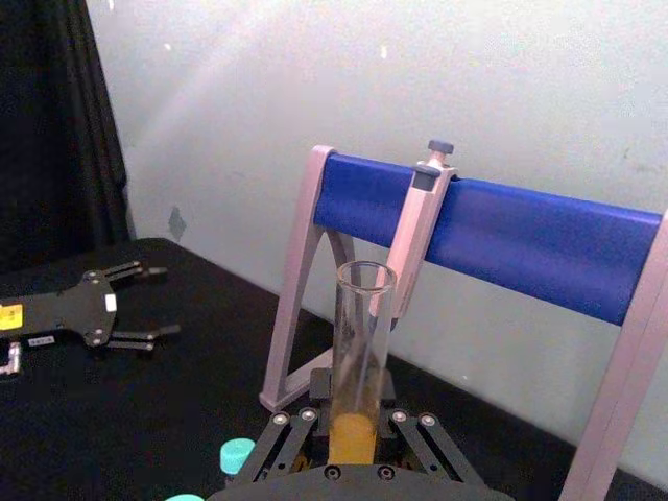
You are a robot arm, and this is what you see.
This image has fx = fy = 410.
Work out how far point (664, 304) is from the camera's viewpoint. (in mm)
222 mm
For this image, determine the depth of point (149, 242). (in mm)
847 mm
Could you tell me how far apart point (62, 409) and point (219, 183) really are, in mm?
403 mm
